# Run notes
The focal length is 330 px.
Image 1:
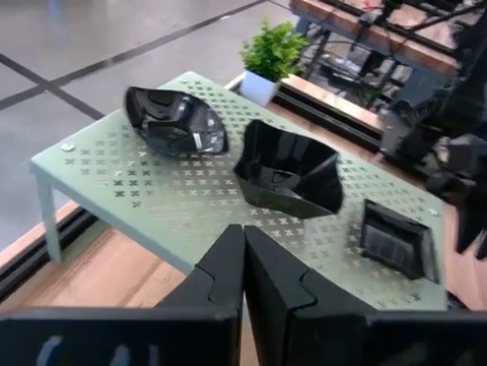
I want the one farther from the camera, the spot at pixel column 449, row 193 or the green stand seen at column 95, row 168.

The spot at pixel column 449, row 193

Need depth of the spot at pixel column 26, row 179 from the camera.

About 1394 mm

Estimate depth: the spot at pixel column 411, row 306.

About 245 mm

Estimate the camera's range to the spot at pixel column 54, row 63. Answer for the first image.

About 2121 mm

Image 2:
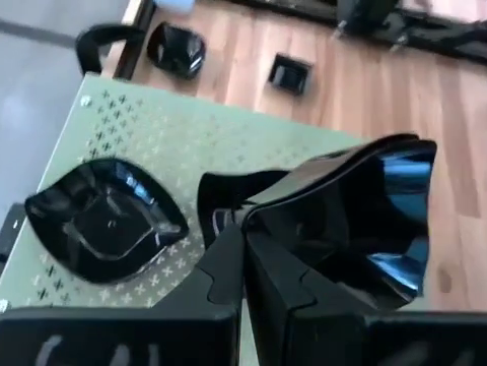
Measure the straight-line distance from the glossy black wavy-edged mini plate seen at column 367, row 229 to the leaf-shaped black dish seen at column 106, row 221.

About 169 mm

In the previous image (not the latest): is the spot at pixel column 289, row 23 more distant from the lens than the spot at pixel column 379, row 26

No

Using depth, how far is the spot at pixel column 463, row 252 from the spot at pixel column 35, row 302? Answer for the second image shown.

About 518 mm

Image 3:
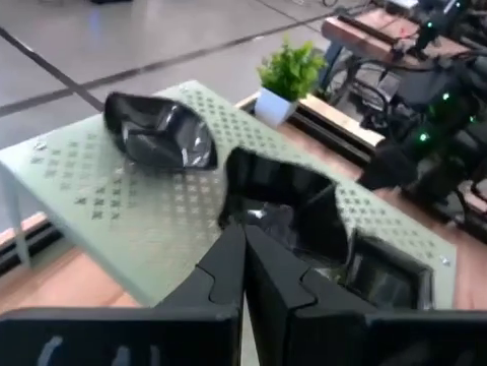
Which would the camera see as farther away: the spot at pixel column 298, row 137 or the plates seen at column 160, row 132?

The spot at pixel column 298, row 137

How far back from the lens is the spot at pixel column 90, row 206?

About 214 mm

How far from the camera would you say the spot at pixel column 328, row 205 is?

About 252 mm

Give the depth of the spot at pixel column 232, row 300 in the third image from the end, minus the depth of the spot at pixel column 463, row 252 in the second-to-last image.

-417 mm

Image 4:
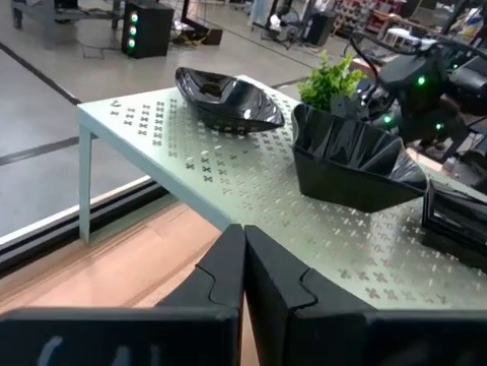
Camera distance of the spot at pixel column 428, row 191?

About 230 mm

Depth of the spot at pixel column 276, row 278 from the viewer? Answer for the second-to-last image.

About 70 mm

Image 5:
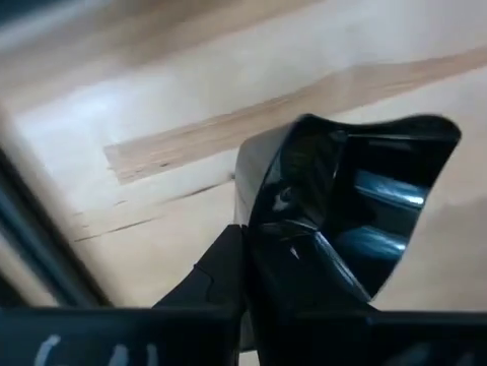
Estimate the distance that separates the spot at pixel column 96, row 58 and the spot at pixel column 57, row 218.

About 96 mm

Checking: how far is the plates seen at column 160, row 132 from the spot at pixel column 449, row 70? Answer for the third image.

About 379 mm

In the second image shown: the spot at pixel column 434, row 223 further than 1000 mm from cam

No

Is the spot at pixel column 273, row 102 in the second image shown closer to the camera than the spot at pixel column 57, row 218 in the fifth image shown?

No

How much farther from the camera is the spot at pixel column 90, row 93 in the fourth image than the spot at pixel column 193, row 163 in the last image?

2311 mm

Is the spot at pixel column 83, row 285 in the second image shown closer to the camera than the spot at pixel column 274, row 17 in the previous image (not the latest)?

Yes

